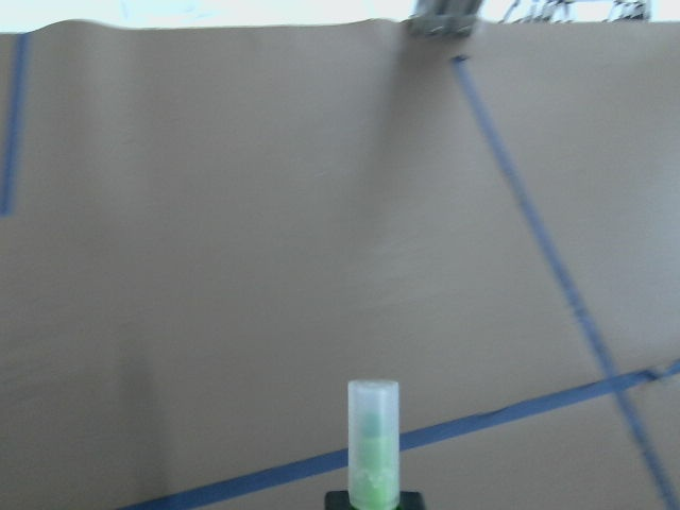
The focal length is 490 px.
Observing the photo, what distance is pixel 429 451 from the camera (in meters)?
0.294

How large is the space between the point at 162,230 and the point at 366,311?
15.1 centimetres

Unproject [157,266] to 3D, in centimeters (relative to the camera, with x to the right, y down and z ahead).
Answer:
(-12.1, 0.5, 32.7)

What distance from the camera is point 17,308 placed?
30.1 centimetres

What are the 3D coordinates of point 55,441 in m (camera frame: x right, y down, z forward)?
(-0.156, 0.100, 0.269)

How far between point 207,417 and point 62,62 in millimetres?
312

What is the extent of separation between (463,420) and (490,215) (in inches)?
6.34

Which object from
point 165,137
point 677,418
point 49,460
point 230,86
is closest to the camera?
point 49,460

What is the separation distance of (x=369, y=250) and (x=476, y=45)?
0.860ft

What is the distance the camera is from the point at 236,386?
0.297 metres

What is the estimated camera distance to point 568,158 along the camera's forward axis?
426 mm

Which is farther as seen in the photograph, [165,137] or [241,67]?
[241,67]

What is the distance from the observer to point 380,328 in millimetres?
327

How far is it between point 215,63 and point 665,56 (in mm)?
461

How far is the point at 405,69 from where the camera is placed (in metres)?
0.450

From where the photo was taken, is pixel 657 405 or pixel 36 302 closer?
pixel 36 302

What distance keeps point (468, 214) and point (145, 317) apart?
243 millimetres

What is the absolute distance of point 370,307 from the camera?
0.334 m

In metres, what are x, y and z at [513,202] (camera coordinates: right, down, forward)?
(0.138, -0.044, 0.394)

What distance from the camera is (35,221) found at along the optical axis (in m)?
0.330

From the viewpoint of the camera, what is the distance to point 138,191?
35.2 cm

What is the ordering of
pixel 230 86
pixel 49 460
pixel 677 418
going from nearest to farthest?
pixel 49 460 < pixel 677 418 < pixel 230 86

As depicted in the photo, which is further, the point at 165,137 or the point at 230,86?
the point at 230,86
